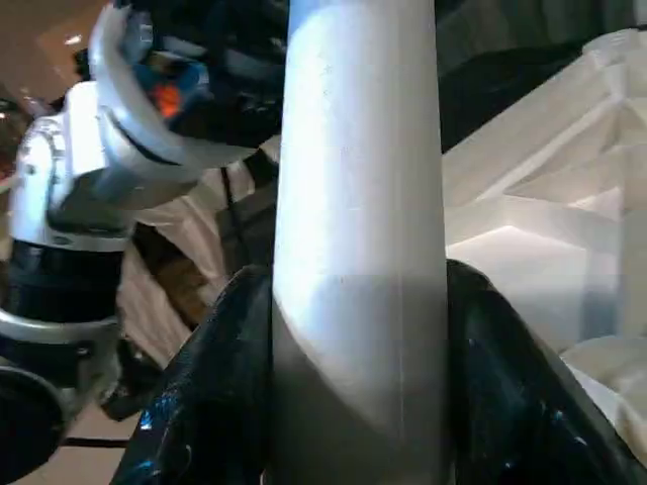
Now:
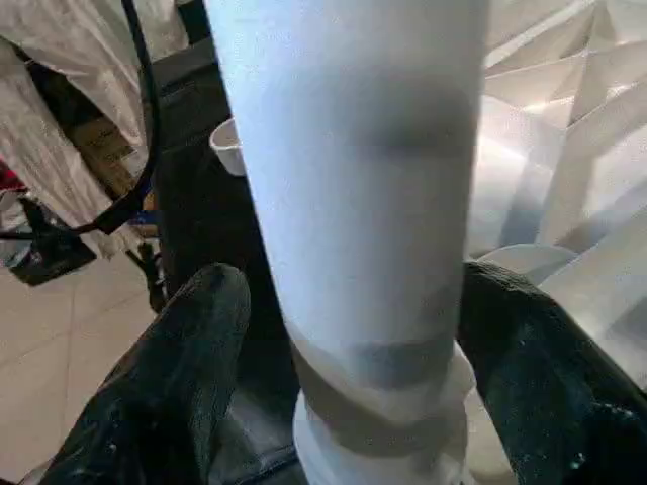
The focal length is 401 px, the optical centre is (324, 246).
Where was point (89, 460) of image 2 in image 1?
on the gripper
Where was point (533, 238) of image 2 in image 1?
[613, 328]
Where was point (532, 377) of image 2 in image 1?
on the gripper
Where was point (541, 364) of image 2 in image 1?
on the gripper
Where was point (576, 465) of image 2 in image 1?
on the gripper
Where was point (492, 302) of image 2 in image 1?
on the gripper
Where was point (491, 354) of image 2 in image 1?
on the gripper
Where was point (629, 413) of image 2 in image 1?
on the gripper
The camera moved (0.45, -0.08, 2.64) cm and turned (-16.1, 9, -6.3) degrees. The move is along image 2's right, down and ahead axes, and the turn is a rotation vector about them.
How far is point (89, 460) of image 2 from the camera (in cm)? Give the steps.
Match in image 1: it moves with the camera, so can't triangulate
Depth ≈ 5.4 cm
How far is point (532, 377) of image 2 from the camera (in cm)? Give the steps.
Match in image 1: it moves with the camera, so can't triangulate
Depth ≈ 6.8 cm
